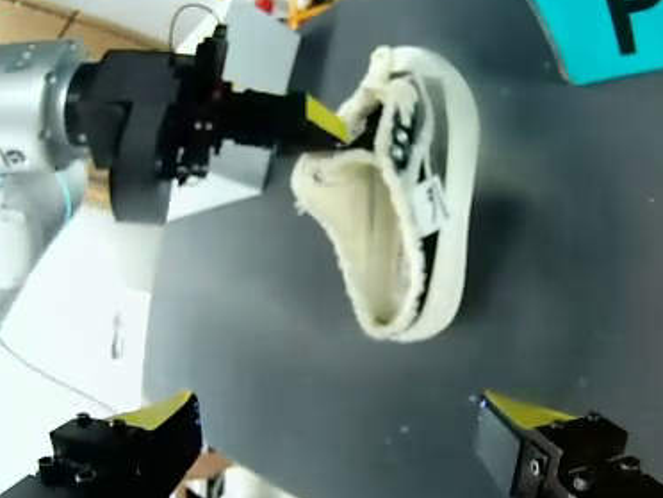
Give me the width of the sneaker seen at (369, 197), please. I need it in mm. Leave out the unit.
135
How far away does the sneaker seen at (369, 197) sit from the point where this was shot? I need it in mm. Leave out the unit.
290
